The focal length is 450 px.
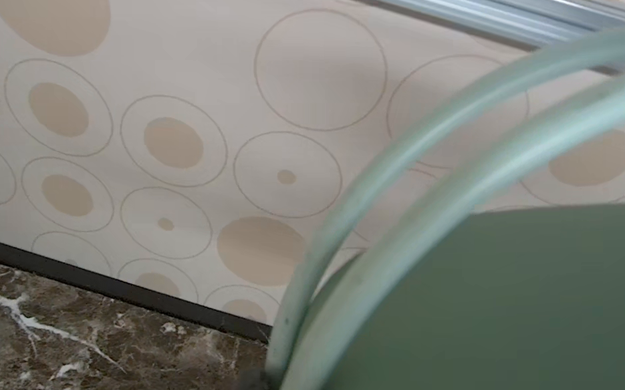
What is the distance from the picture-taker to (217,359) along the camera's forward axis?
0.513 metres

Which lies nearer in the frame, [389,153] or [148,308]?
[389,153]

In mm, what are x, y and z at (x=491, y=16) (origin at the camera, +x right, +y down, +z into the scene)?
(106, -100, 267)

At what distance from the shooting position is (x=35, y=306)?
487 mm

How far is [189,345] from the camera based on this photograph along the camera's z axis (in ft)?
1.682

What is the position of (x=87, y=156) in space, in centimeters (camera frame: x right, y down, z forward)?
(-22.7, -3.7, 43.4)

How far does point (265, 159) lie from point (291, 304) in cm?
33.3

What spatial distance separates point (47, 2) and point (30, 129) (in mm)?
141

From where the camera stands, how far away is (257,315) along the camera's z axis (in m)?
0.577

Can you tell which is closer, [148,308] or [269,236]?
[269,236]

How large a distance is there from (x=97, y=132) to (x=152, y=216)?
0.109 m

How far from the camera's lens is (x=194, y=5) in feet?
1.041

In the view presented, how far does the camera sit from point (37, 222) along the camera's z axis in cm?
51.0

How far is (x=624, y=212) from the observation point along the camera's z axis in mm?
81

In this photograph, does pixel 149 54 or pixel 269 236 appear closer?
pixel 149 54

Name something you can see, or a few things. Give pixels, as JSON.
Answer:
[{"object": "mint green headphones", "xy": [578, 364]}]

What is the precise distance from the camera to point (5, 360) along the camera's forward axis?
448mm

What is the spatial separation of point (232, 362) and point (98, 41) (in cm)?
34.7
